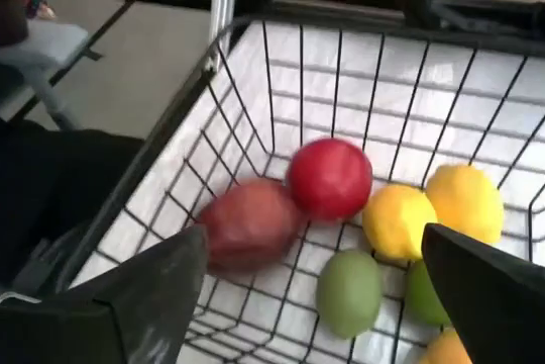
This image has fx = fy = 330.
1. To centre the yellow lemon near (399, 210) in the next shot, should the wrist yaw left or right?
right
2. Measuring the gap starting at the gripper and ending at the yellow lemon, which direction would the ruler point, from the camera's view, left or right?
right
